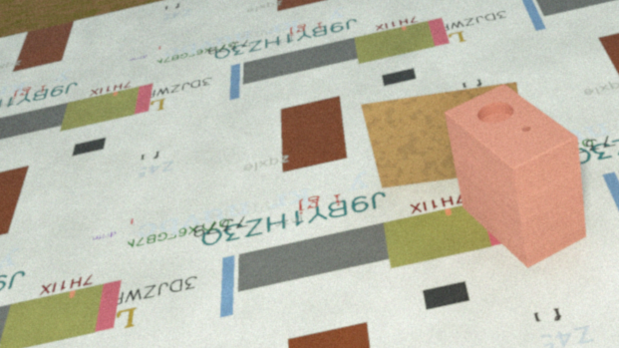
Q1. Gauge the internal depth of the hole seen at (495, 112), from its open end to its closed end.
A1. about 0.006 meters

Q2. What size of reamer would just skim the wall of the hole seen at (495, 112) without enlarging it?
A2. about 0.018 meters

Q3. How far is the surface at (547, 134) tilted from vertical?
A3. about 90°

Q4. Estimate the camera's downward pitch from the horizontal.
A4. about 35°

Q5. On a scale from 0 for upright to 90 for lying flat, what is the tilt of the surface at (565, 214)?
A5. about 0°

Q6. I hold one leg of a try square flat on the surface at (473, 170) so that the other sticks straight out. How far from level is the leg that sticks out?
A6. about 0°

